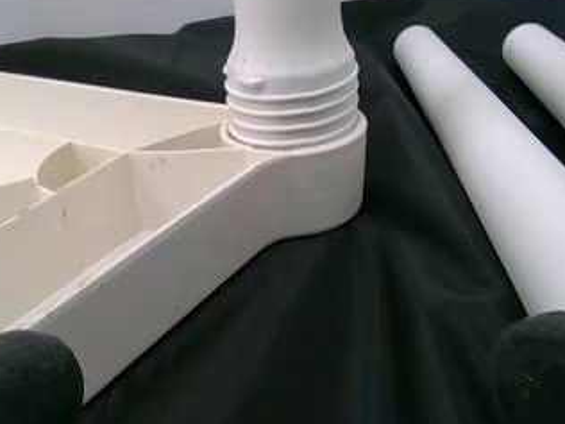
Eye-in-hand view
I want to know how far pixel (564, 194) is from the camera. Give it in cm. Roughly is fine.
22 centimetres.

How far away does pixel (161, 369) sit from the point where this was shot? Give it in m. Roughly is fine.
0.20 metres.

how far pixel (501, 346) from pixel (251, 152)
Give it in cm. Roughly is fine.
15 centimetres.

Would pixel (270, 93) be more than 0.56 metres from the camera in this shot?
No.

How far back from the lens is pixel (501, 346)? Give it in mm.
105 millimetres.

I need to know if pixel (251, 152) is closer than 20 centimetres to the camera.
No.

